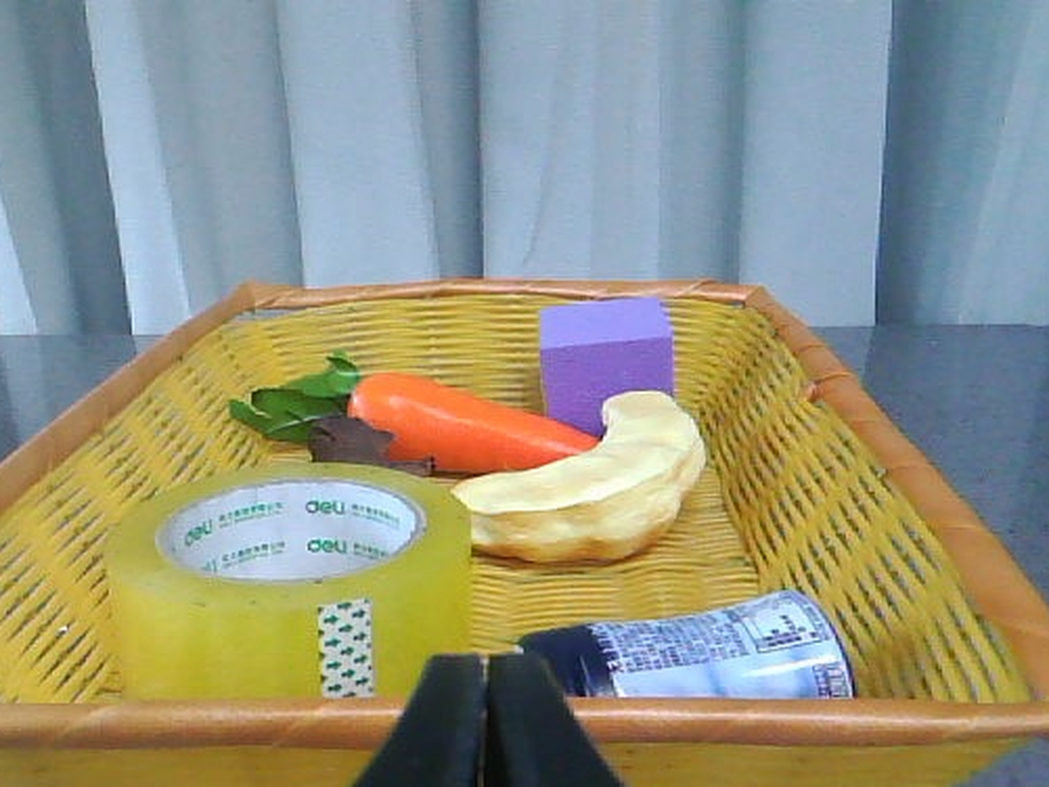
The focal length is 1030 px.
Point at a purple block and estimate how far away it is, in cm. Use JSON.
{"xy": [604, 363], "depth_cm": 45.2}
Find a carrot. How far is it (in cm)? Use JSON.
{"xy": [472, 423], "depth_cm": 45.1}
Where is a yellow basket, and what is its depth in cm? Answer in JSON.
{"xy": [865, 448], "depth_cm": 34.0}
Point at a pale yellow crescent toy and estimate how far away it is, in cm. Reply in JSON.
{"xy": [595, 486], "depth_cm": 37.4}
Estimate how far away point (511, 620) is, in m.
0.35
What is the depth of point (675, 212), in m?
0.69
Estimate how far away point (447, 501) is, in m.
0.33
